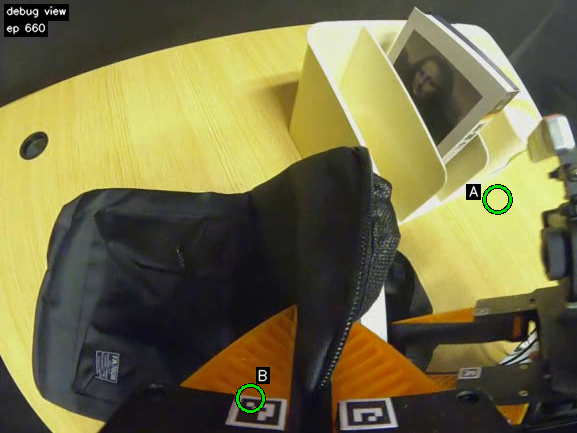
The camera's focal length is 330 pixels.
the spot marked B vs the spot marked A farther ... the spot marked A
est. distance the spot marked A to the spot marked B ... 0.570 metres
